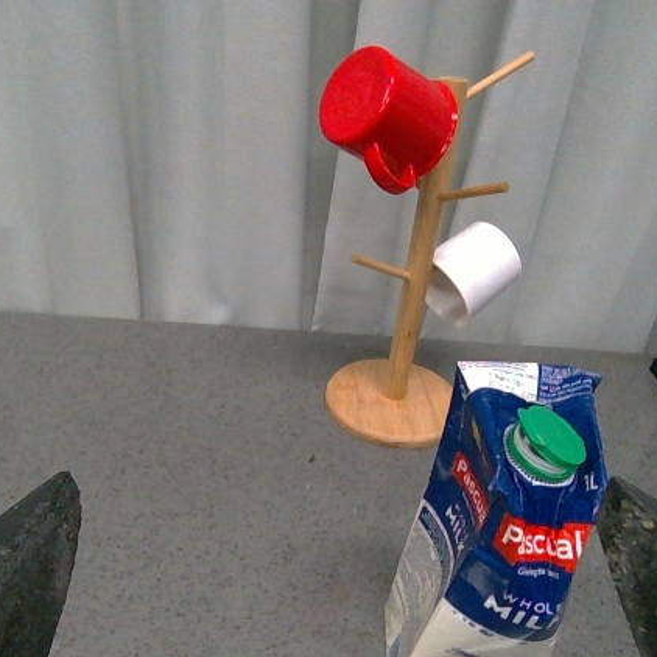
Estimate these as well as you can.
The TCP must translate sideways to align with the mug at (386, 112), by 6.0 cm to the right.
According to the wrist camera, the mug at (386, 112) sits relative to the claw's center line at 1.9 cm up.
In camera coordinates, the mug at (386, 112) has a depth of 39.2 cm.
